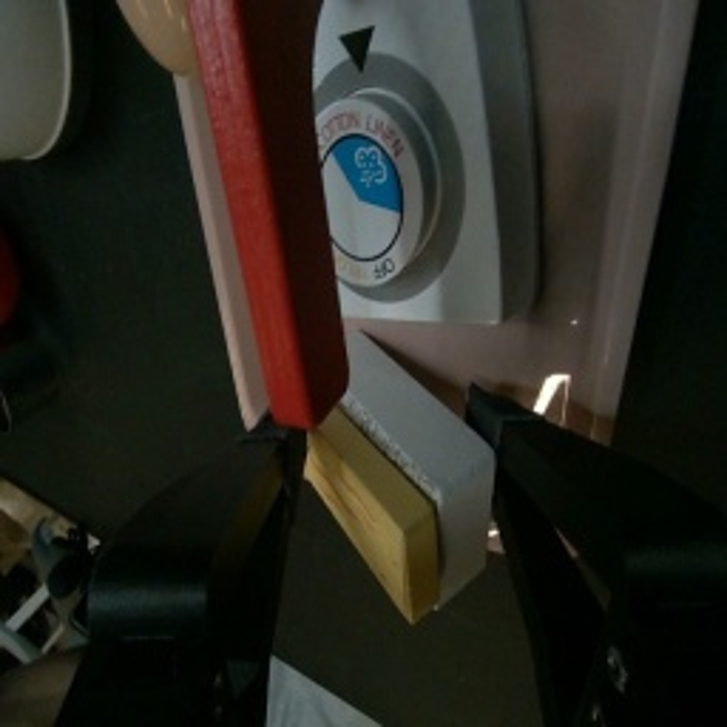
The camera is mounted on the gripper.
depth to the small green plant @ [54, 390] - no small green plant in view
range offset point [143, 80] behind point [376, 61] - 8.4 centimetres
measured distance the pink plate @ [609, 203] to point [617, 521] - 7.6 centimetres
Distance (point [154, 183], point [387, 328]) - 12.9 centimetres
